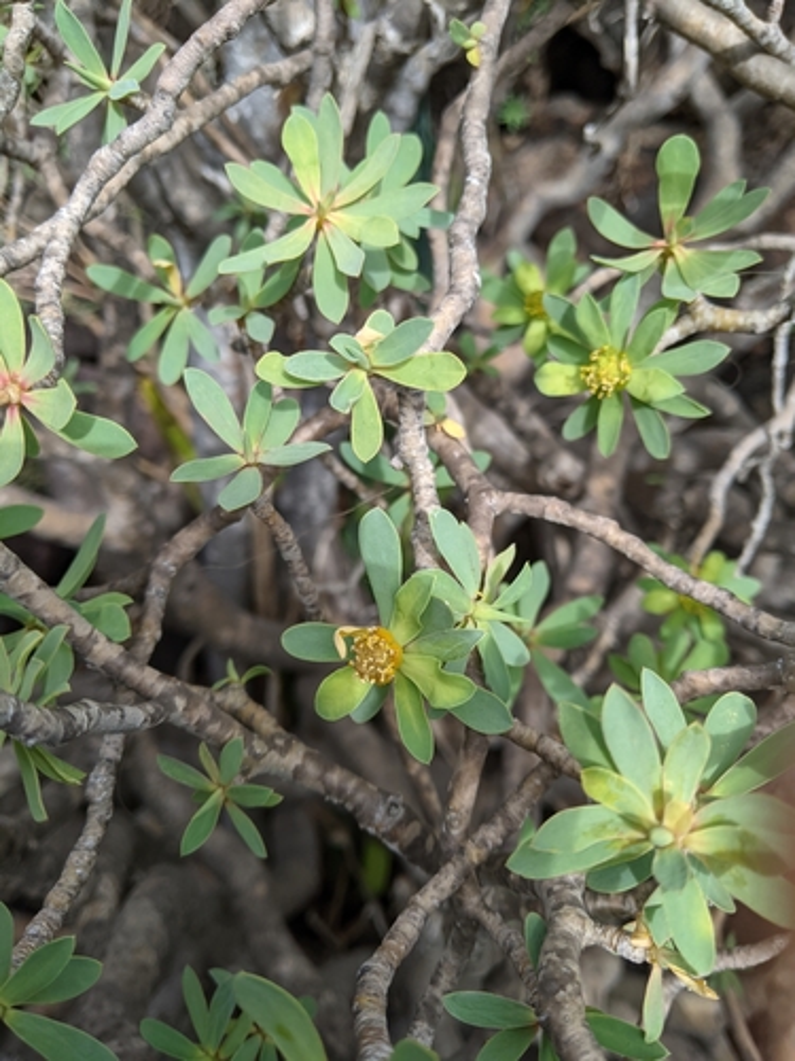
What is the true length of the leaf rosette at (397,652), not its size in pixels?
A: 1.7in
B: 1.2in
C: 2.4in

C

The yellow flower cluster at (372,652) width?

0.7in

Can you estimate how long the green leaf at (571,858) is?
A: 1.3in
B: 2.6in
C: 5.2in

A

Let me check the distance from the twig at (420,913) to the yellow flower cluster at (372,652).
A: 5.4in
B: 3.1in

B

